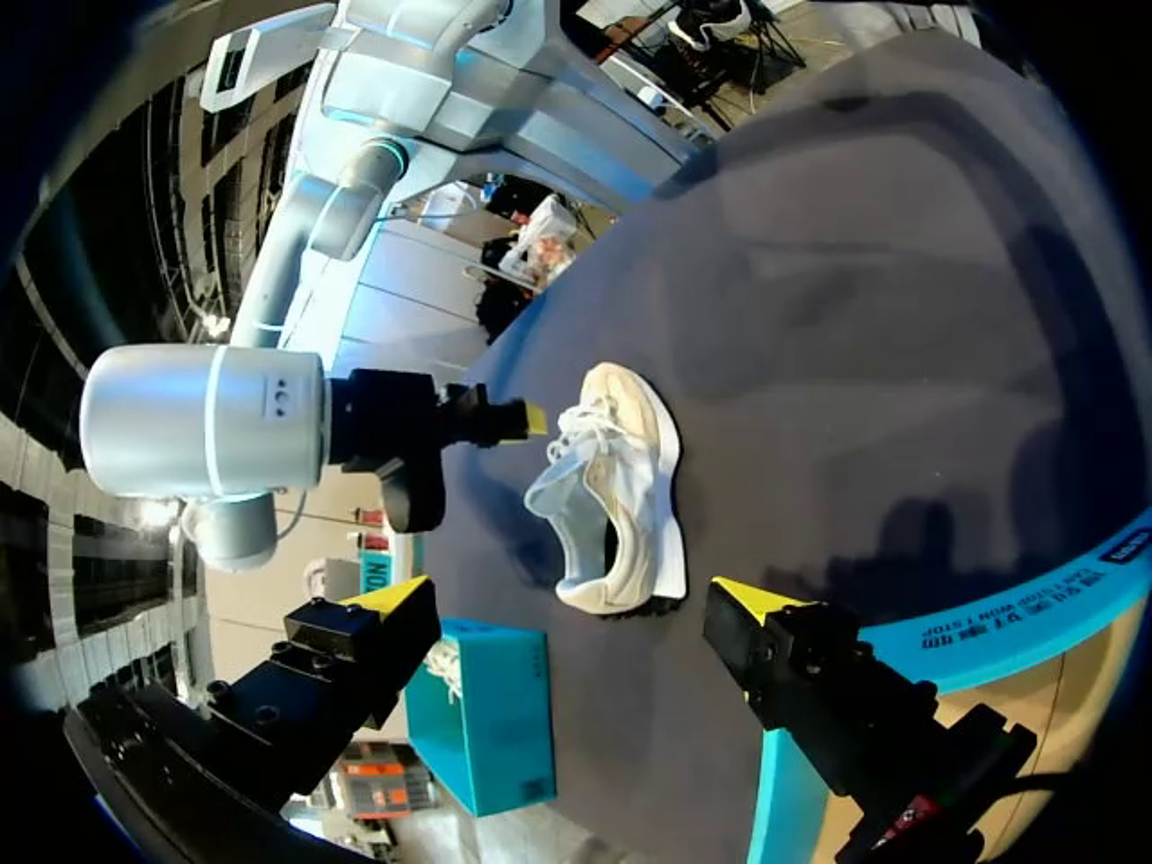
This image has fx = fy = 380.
1. Compared with 7 in, is the shoe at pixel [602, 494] narrower?
Yes.
2. In camera-relative terms, what left/right, up/down and forward/back movement carries the teal box at pixel [486, 742] to the position of the shoe at pixel [602, 494]? (Unit: inches)
right by 5.6; up by 14.3; back by 2.1
